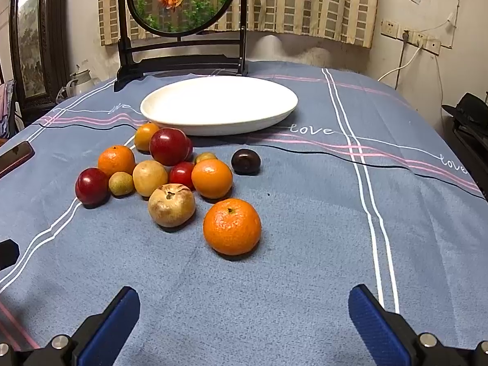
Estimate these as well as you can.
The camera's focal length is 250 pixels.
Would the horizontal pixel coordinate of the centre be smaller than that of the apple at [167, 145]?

no

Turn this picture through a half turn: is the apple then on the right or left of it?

right

